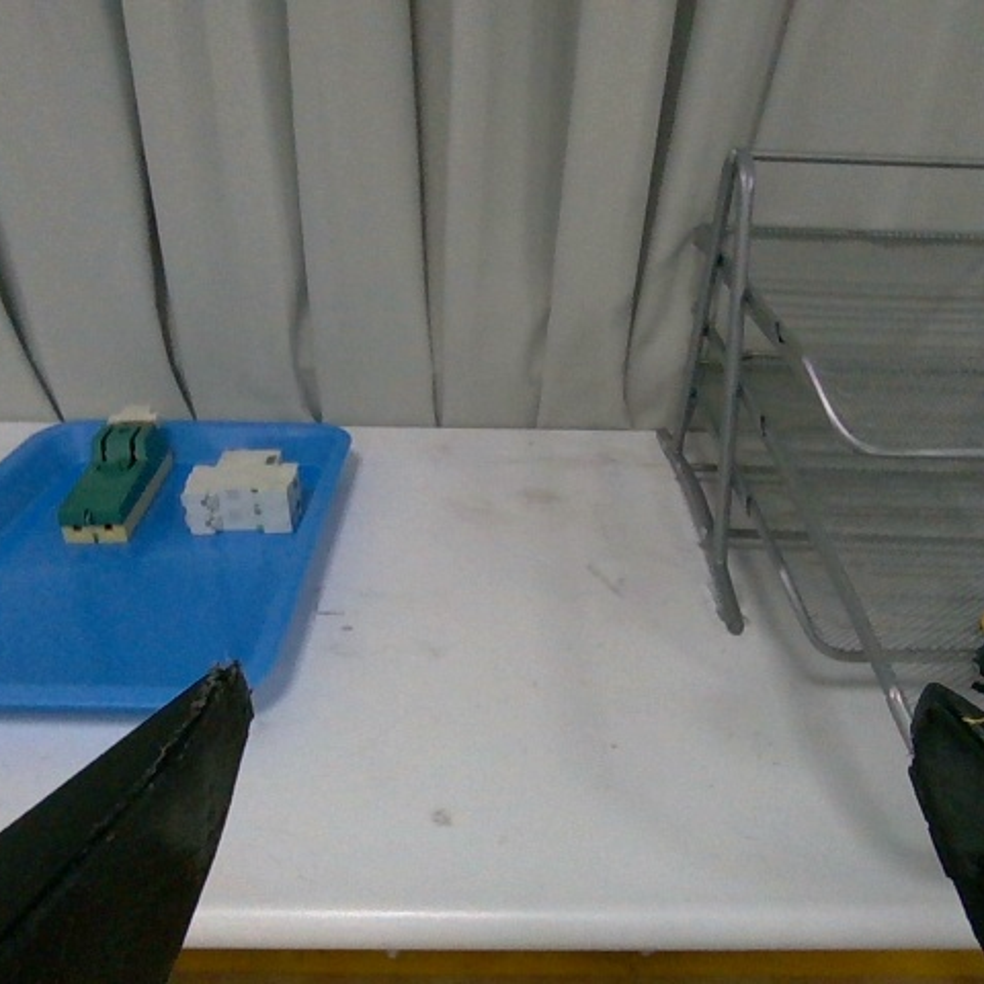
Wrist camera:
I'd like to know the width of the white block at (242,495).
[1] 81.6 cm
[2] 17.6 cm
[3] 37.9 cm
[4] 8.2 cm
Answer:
[4] 8.2 cm
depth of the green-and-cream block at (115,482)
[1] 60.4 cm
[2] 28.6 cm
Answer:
[1] 60.4 cm
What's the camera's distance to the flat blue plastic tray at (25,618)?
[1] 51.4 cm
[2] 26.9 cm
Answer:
[1] 51.4 cm
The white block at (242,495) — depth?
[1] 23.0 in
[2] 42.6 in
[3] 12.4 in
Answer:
[1] 23.0 in
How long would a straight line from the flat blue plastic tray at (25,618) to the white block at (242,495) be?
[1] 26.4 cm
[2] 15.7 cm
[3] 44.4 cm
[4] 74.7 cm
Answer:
[2] 15.7 cm
